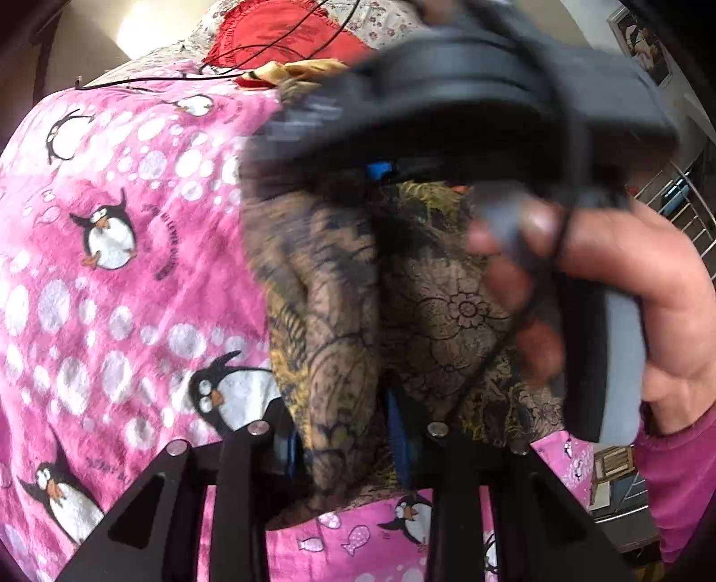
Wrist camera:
Input: what's the gap in depth from pixel (489,124) to pixel (214,457)
Output: Pixel (214,457) sits 29 mm further back.
Input: distance from camera to pixel (422,506)?
Output: That's 131 mm.
Input: Which one's further back, pixel (157,403) or pixel (302,117)?
Output: Pixel (157,403) is farther.
Input: I'd like the distance from the camera to pixel (136,145).
Output: The camera is 116 mm from pixel (136,145).
Input: Is pixel (233,287) at less than 200 mm from the camera?
Output: Yes.
